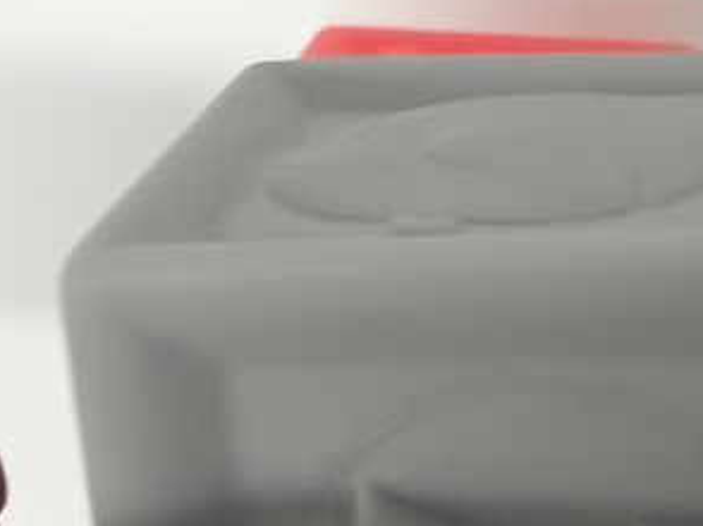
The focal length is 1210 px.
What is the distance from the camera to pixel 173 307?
73 millimetres

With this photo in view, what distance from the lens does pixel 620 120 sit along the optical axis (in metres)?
0.094

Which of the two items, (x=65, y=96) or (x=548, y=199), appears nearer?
(x=548, y=199)

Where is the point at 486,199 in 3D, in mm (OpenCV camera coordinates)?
(9, -4, 82)

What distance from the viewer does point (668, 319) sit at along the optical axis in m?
0.071

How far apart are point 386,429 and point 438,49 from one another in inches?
3.87

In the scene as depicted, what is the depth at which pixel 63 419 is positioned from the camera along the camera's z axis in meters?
0.201

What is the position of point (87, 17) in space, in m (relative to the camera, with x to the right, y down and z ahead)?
(-0.037, -0.035, 0.176)

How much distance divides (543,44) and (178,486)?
4.15 inches

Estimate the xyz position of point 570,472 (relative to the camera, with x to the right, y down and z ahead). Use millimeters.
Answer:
(13, 13, 75)

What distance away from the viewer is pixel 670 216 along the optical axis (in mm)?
75

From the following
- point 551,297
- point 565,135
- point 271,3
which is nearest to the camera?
point 551,297

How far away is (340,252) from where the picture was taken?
0.074m

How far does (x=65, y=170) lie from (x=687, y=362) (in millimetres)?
131

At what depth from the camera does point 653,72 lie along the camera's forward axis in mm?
111

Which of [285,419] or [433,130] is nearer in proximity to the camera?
[285,419]

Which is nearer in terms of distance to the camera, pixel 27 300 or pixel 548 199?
pixel 548 199

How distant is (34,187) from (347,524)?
12.2 centimetres

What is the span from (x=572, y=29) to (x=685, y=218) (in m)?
0.098

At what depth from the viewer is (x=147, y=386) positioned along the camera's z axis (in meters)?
0.075

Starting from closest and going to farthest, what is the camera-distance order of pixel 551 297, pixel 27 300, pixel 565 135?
pixel 551 297 < pixel 565 135 < pixel 27 300

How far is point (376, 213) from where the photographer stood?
8.2 cm
